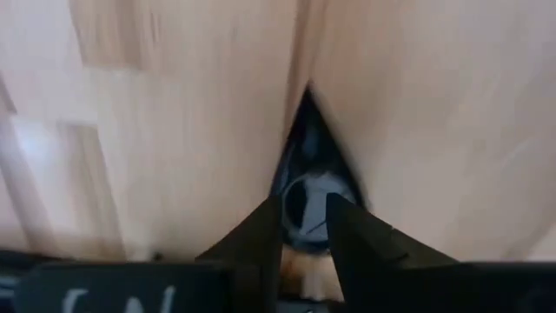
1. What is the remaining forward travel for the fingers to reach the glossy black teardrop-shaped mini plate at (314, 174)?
24 millimetres
